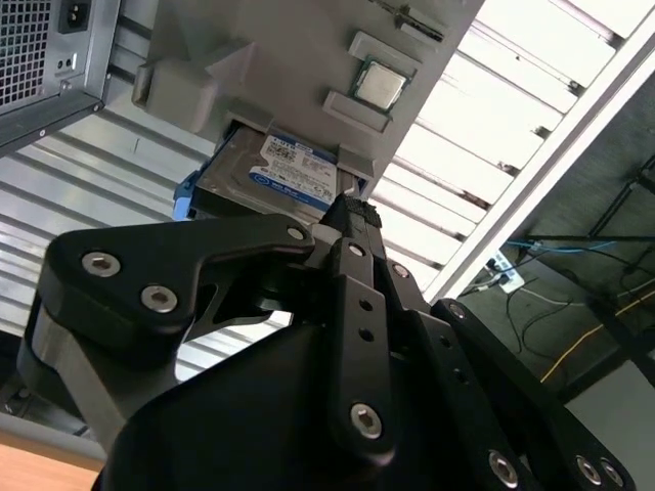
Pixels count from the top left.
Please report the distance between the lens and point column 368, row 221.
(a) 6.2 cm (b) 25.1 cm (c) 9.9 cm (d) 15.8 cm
(d) 15.8 cm

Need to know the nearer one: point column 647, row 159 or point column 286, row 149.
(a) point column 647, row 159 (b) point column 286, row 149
(b) point column 286, row 149

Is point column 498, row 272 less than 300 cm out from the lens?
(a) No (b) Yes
(b) Yes

